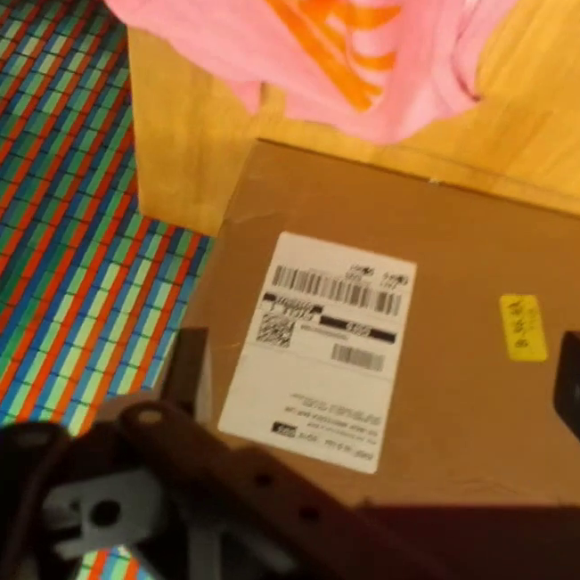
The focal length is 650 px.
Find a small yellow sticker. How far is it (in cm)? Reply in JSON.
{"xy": [524, 328], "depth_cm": 44.4}
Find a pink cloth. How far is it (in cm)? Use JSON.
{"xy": [350, 27], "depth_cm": 34.1}
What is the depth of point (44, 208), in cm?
100.5
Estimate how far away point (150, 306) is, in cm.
96.1
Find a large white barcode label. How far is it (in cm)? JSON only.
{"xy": [322, 352], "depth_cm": 42.5}
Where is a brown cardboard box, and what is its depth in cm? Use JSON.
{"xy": [465, 296], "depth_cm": 45.4}
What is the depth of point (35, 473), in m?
0.099
